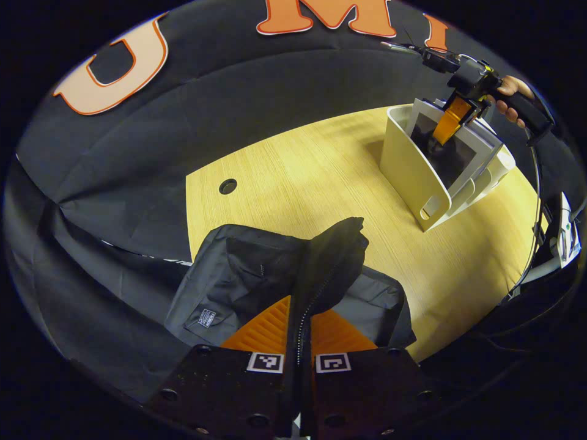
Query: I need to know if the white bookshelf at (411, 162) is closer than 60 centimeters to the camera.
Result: yes
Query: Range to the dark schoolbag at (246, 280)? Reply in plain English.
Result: It's about 35.4 centimeters away.
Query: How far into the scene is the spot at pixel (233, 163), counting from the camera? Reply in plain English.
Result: 59.5 centimeters.
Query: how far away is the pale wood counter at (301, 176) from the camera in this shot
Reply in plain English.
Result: It's 52.2 centimeters away.
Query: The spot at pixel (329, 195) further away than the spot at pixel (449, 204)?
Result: yes
